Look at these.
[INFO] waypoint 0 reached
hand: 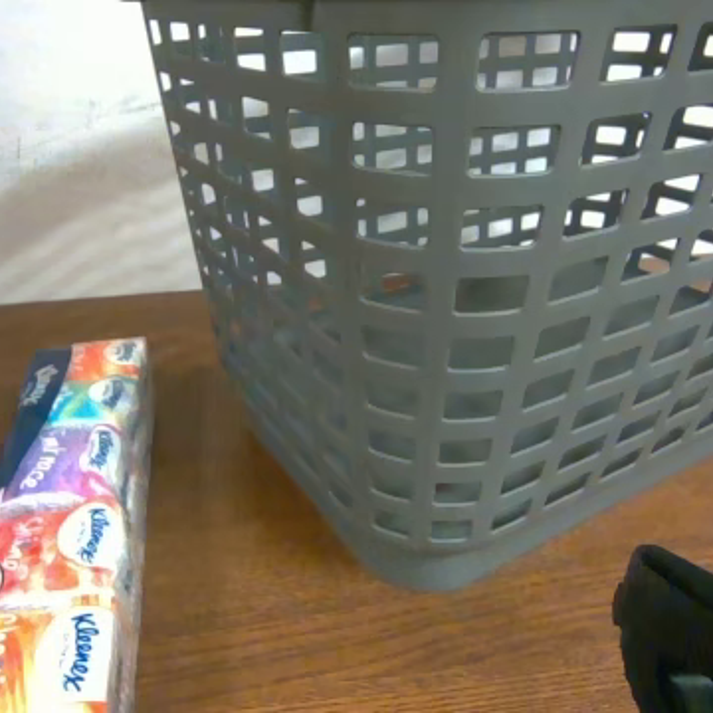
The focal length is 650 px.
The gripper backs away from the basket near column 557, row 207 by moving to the left.
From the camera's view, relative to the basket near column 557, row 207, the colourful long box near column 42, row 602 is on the left.
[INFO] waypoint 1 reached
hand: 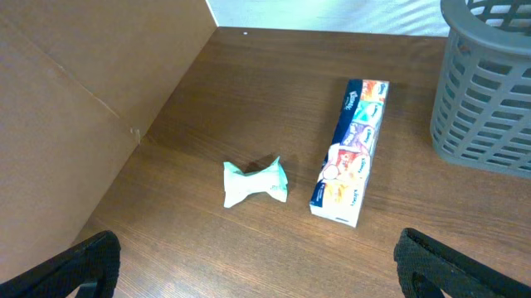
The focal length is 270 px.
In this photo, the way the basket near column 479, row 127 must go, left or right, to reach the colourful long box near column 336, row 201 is left.
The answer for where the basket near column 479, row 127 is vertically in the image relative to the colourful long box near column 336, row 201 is up.
